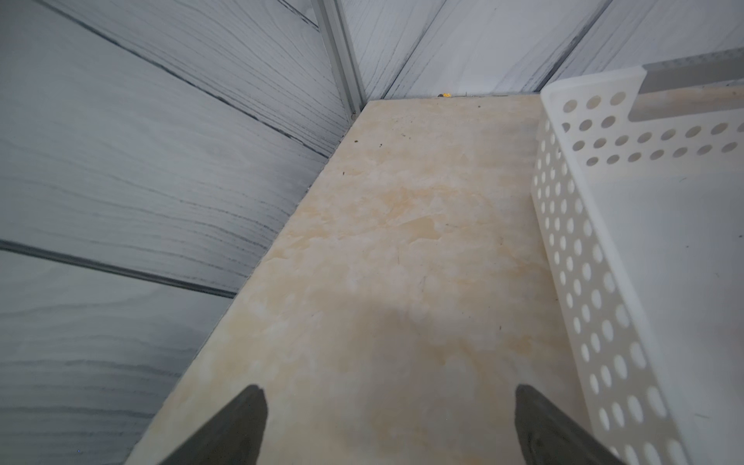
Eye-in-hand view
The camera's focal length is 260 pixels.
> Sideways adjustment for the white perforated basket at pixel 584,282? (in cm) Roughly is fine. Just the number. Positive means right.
+11
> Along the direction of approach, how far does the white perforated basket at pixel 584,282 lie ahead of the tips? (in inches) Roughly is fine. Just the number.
2
